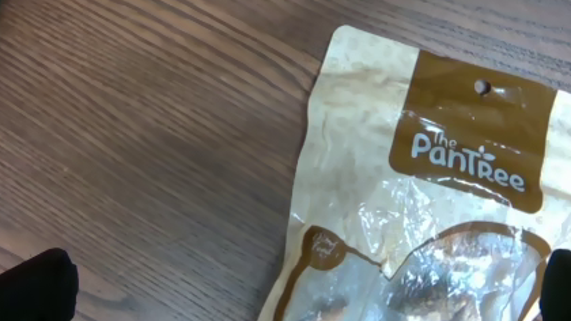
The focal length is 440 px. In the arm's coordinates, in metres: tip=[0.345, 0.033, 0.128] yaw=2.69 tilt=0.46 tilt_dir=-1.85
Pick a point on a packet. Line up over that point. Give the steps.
Packet: at (468, 166)
Spot straight below the gripper: (319, 189)
Offset right in the image ≈ 0.067 m
Offset up in the image ≈ 0.014 m
Image right, in the arm's axes = (cos(yaw), sin(yaw)) = (cos(2.69), sin(2.69)) = (-0.900, 0.436)
Image up, in the arm's axes = (-sin(yaw), cos(yaw)) = (-0.436, -0.900)
Move = offset right * image right + offset up * image up = 0.067 * (-0.900, 0.436) + 0.014 * (-0.436, -0.900) = (-0.066, 0.017) m
Target = tip + move = (0.345, 0.033) + (-0.066, 0.017) = (0.279, 0.050) m
Distance to move = sqrt((-0.066)^2 + 0.017^2) = 0.068 m
Lined up before moving (within 0.02 m)? 0.068 >= 0.02, so no
